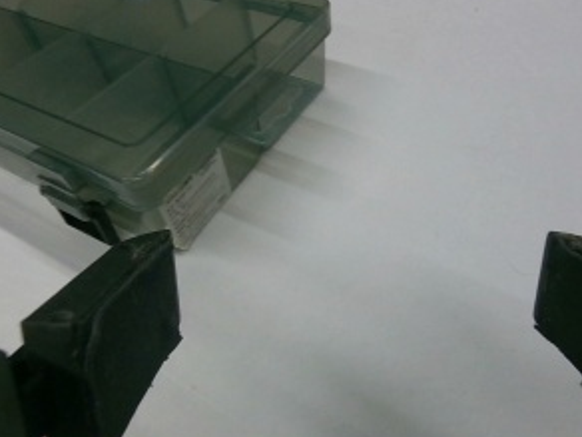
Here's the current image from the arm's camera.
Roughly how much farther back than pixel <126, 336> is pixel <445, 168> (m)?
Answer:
The gap is 0.120 metres.
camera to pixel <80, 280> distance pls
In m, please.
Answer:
Roughly 0.074 metres.
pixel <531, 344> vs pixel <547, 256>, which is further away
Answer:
Pixel <531, 344> lies farther out.
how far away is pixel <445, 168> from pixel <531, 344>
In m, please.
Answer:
Best guess: 0.084 metres.
